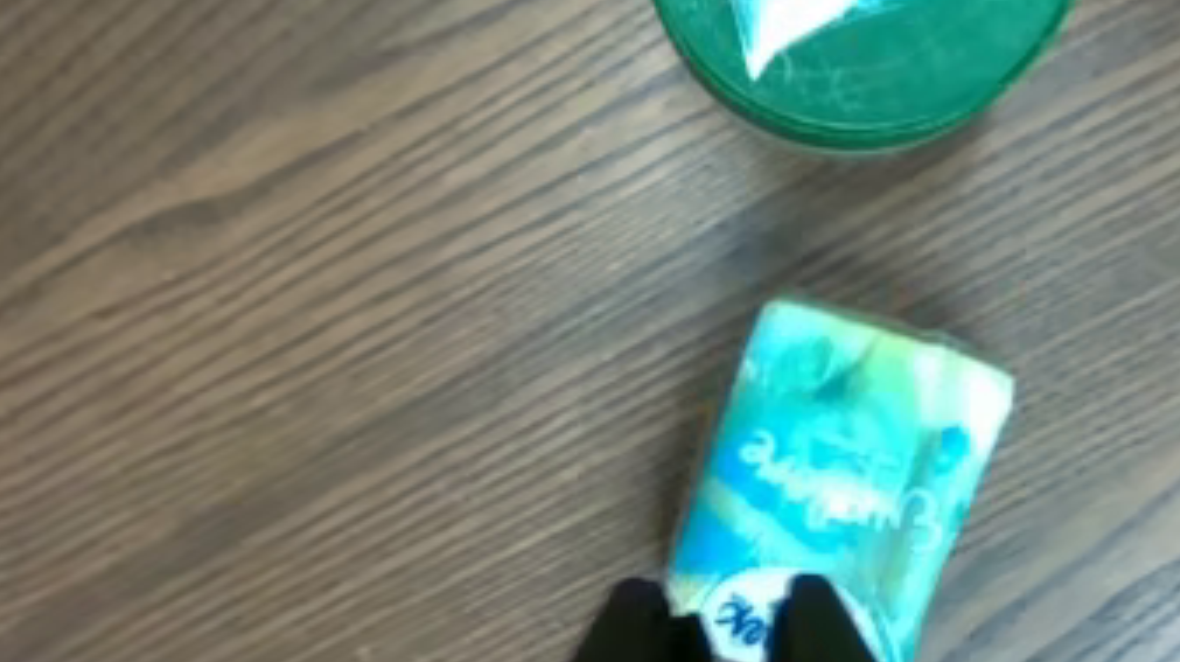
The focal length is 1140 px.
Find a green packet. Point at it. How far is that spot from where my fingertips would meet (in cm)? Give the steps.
Where the fingertips would meet: at (681, 643), depth ~ 9.5 cm
Green packet: at (866, 415), depth ~ 22.2 cm
Ahead = object depth - fingertip depth = 22.2 - 9.5 = 12.7 cm
Right of the fingertips ~ 3.5 cm
Down from the fingertips ~ 0.0 cm
Distance = sqrt(ahead**2 + right**2 + down**2) = sqrt(12.7**2 + 3.5**2 + 0.0**2) = 13.2 cm
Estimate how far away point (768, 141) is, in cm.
24.8
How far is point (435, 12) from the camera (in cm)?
25.5
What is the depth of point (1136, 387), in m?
0.243
